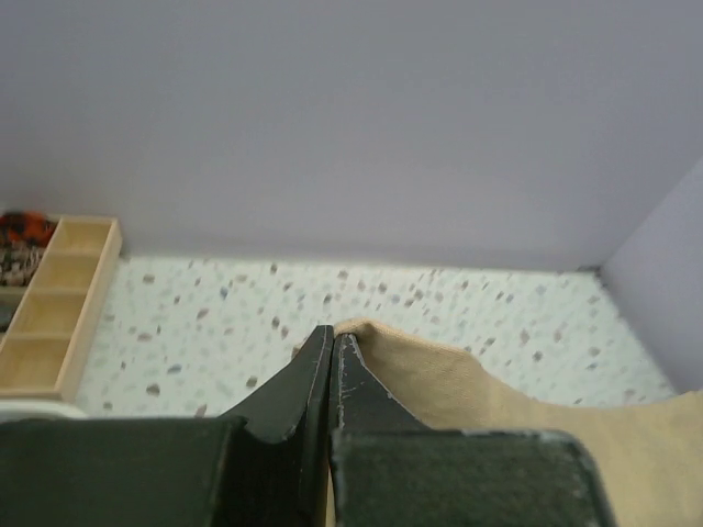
Where along the depth axis is point <617, 150>, counting from the camera? Tell me briefly.

I'd say 76.6 cm.

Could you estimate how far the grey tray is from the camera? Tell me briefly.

There isn't a grey tray in this view.

Is there a pale wooden tray in view? (yes/no)

yes

